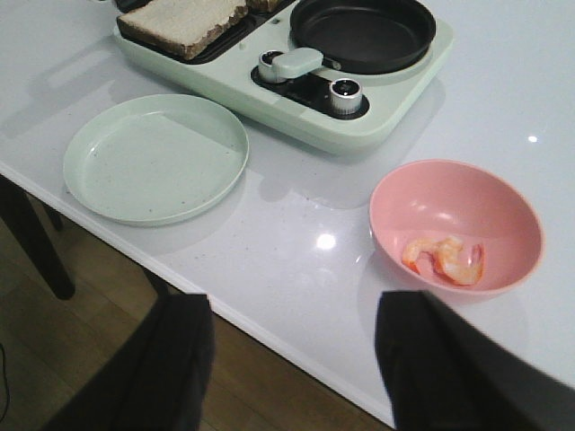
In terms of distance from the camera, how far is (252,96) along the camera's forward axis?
45.5cm

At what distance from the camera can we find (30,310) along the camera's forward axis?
3.965ft

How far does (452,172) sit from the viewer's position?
1.298 ft

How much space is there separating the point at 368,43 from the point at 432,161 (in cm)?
20.0

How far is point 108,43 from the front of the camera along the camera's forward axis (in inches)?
24.46

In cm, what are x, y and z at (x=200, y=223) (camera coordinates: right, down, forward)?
(-8.1, 1.7, 42.4)

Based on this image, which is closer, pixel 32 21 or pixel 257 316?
pixel 257 316

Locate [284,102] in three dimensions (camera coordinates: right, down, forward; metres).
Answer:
(-0.001, -0.103, 0.446)

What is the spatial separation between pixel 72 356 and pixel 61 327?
94mm

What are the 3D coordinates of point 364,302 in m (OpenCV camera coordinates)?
(0.067, 0.082, 0.375)

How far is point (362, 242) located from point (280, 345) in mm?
124

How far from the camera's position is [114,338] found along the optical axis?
1.160 metres

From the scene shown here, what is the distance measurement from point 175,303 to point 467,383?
0.062m

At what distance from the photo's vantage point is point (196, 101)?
507 millimetres

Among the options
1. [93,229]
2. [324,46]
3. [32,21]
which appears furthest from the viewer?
[32,21]

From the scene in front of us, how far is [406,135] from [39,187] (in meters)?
0.396

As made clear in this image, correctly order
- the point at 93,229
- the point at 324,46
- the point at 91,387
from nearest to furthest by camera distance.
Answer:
the point at 91,387 < the point at 93,229 < the point at 324,46

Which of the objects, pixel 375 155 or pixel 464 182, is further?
pixel 375 155

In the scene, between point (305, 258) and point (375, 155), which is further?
point (375, 155)

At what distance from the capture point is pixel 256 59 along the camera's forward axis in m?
0.493

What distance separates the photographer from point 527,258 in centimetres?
34.6

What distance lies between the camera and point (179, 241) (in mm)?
411

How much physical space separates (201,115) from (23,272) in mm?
1054
